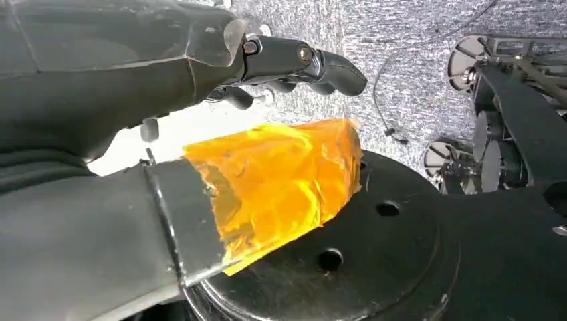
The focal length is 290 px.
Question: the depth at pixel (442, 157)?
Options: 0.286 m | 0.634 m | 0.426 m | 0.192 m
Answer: 0.634 m

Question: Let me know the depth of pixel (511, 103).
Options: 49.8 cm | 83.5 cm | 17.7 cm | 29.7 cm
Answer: 29.7 cm

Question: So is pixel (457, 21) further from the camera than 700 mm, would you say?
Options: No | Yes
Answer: No

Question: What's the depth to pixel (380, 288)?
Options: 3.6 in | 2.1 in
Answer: 3.6 in

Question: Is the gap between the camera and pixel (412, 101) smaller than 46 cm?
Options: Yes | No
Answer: No

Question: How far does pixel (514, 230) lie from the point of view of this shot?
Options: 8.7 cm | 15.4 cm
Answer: 15.4 cm

